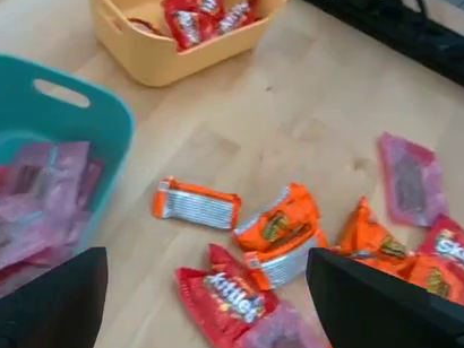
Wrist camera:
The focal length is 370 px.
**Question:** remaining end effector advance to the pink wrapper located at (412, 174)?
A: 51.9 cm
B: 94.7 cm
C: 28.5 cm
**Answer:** C

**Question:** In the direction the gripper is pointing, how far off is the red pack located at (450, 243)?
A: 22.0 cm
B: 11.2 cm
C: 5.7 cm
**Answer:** A

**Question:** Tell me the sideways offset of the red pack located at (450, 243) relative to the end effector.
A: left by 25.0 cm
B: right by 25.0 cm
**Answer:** B

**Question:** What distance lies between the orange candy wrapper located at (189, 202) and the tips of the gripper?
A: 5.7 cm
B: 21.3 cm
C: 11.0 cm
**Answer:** B

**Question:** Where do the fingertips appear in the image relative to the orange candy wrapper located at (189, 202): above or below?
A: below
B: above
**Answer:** A

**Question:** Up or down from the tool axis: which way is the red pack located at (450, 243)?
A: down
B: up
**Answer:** A

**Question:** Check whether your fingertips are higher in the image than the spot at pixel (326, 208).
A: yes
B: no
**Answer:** B

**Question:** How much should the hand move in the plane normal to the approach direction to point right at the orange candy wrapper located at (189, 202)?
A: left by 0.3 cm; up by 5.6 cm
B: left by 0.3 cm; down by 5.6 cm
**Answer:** B

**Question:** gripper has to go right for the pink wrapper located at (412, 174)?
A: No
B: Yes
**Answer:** B

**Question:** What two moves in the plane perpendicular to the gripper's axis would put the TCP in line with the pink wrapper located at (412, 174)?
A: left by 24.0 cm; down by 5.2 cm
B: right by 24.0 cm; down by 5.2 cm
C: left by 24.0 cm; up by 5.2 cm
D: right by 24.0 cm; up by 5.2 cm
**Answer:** B

